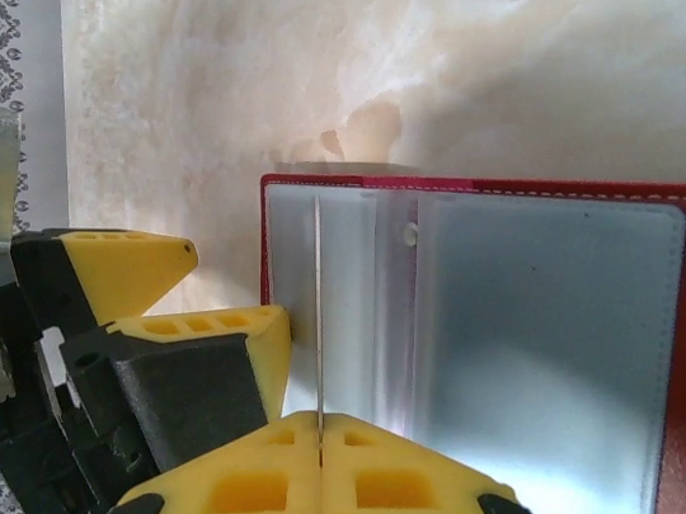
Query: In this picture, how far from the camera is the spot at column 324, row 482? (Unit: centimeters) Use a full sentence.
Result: The estimated depth of the spot at column 324, row 482 from the camera is 6.7 cm.
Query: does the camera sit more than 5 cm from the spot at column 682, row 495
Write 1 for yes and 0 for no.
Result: 1
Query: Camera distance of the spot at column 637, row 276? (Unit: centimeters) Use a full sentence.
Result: The depth of the spot at column 637, row 276 is 9.5 cm.
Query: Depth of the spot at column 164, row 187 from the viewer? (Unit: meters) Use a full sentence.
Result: The camera is separated from the spot at column 164, row 187 by 0.307 m.
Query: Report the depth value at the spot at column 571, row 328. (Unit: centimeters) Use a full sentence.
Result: In camera coordinates, the spot at column 571, row 328 has a depth of 10.6 cm.
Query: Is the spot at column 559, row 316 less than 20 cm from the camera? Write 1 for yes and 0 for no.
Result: 1
